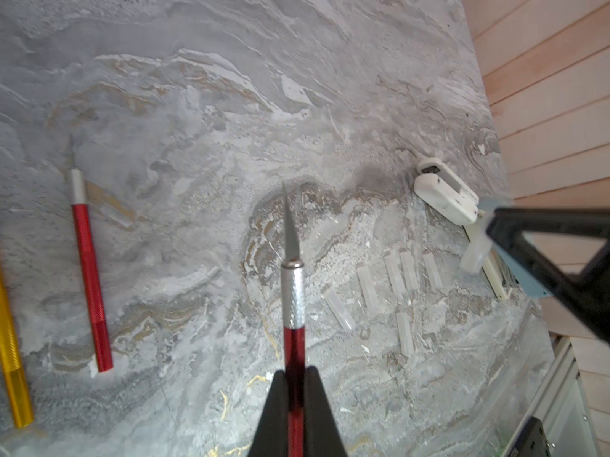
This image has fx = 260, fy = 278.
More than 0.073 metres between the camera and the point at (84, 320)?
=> yes
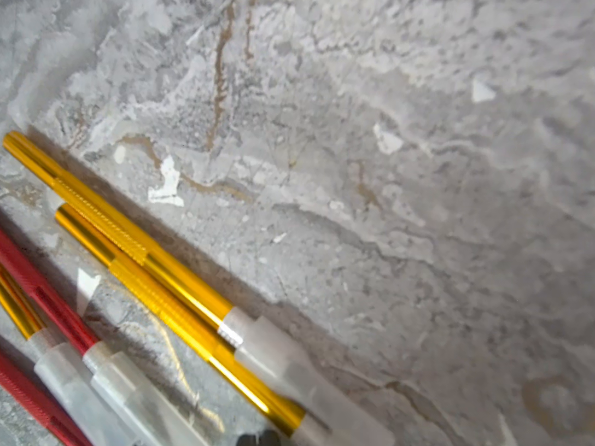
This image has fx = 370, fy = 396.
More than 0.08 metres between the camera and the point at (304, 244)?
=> yes
